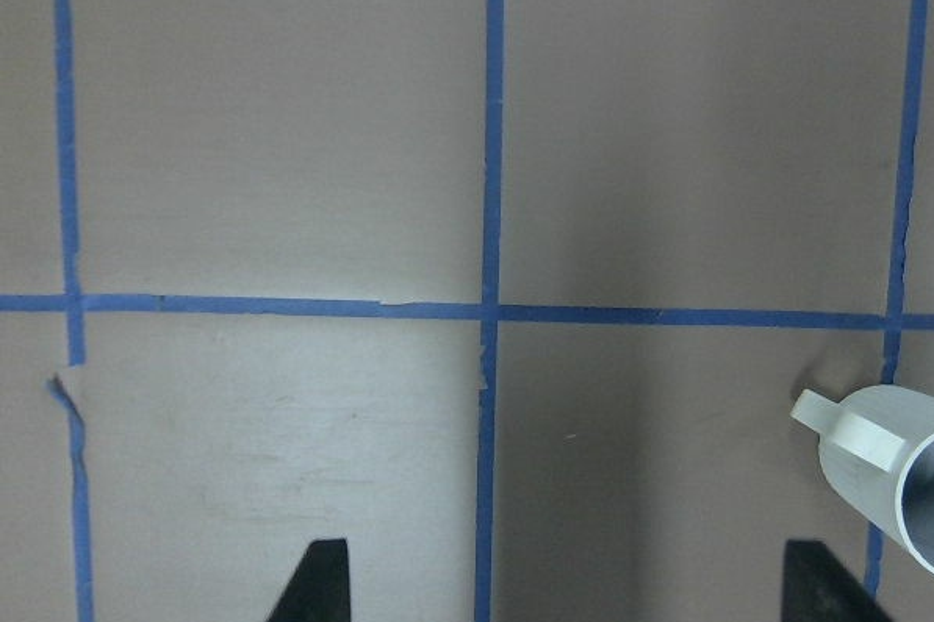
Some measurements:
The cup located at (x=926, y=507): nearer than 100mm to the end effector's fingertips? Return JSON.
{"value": false}
